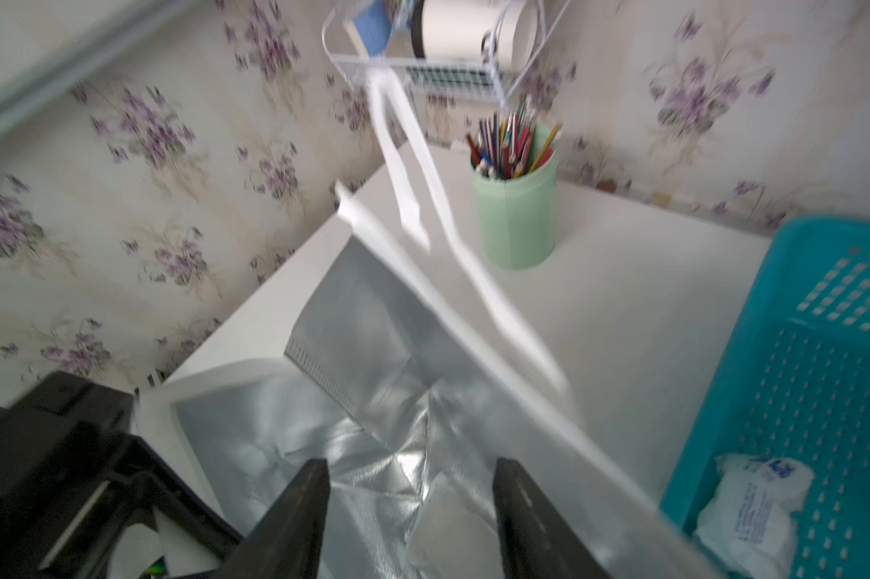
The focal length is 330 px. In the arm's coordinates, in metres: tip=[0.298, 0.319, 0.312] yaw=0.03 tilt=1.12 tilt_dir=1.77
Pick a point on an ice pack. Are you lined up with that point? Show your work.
Ice pack: pixel (749, 510)
Going straight down, the gripper lands at: (503, 526)
Error right in the picture ~ 0.184 m
Error up in the picture ~ 0.006 m
Picture right, in the arm's axes = (cos(yaw), sin(yaw)) = (cos(0.03), sin(0.03)) = (1.000, 0.030)
Picture up, in the arm's axes = (-sin(yaw), cos(yaw)) = (-0.030, 1.000)
Move = error right * picture right + error up * picture up = 0.184 * (1.000, 0.030) + 0.006 * (-0.030, 1.000) = (0.184, 0.012) m
Goal = tip + move = (0.298, 0.319) + (0.184, 0.012) = (0.482, 0.331) m
Distance to move = sqrt(0.184**2 + 0.012**2) = 0.184 m
Lined up (within 0.02 m)? 0.184 >= 0.02, so no
